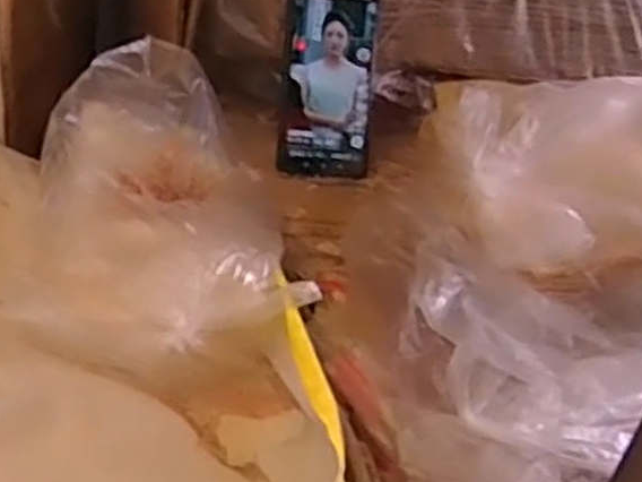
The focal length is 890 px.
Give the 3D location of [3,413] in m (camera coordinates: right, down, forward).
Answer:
(-0.187, 0.102, 0.509)

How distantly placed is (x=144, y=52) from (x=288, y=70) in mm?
120

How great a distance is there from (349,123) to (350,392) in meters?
0.275

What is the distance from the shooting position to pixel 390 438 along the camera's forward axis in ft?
1.692

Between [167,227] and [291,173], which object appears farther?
[291,173]

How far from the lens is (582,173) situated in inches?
26.27

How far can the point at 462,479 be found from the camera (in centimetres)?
47.9

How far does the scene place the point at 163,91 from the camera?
2.293ft

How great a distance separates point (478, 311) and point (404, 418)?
0.108m

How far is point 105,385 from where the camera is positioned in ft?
1.749

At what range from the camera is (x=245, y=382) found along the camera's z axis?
567 millimetres

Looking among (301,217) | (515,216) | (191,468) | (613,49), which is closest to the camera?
(191,468)

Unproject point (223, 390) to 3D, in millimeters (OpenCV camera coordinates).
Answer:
(-62, 95, 558)

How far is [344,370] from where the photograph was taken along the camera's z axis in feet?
1.871

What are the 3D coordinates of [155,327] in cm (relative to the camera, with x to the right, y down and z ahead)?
(-9.8, 5.2, 52.3)

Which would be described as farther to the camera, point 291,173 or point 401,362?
point 291,173

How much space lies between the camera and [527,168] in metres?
0.679

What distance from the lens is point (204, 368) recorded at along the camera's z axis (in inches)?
22.18

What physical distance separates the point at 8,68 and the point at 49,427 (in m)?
0.383

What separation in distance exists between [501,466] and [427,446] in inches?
1.56

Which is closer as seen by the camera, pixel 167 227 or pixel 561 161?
pixel 167 227

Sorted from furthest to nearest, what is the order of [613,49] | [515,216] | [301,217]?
[613,49] > [301,217] > [515,216]

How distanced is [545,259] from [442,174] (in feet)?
0.414
